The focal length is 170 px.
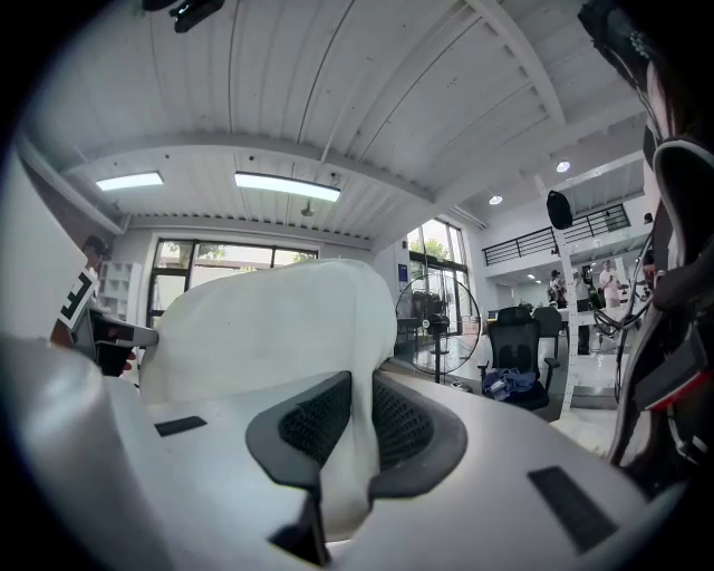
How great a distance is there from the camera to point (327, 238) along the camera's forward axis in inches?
142.94

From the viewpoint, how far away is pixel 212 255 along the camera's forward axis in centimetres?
284.0

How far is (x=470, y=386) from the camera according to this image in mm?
1760

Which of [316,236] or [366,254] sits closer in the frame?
[316,236]

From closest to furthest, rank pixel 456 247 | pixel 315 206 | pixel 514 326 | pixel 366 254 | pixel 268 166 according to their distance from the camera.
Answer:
pixel 514 326 < pixel 268 166 < pixel 315 206 < pixel 366 254 < pixel 456 247

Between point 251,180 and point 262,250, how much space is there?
2085 mm

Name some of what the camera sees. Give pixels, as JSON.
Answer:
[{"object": "cushion", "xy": [275, 329]}]

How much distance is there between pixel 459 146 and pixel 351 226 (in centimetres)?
245.4

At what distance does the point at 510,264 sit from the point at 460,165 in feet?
22.461

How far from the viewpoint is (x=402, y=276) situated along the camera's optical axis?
463.5cm

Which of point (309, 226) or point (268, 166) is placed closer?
point (268, 166)

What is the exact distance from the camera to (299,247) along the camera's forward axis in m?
3.660

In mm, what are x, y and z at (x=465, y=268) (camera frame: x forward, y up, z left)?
(6642, 736, -4469)

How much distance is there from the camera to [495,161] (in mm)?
1528

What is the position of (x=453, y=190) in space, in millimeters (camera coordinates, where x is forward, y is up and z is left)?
(2139, 1411, -1351)

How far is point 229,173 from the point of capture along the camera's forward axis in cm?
169.4

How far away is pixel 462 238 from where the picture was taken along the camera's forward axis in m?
6.846

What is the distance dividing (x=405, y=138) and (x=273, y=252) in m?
3.239
